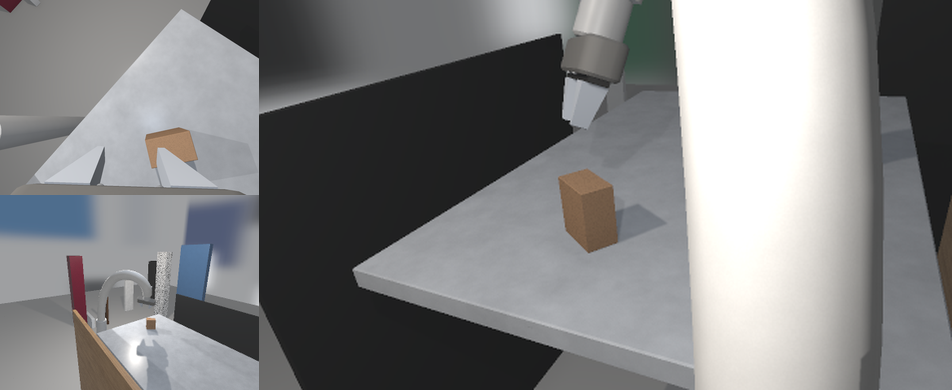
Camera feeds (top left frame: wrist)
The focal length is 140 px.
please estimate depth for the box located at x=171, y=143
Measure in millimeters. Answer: roughly 208 mm
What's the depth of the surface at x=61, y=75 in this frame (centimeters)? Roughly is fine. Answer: roughly 131 cm
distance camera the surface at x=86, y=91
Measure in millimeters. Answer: roughly 1251 mm
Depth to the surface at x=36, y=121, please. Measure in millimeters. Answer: roughly 438 mm
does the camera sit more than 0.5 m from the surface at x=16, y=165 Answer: yes
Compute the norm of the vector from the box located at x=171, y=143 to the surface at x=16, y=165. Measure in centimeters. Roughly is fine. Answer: roughly 161 cm
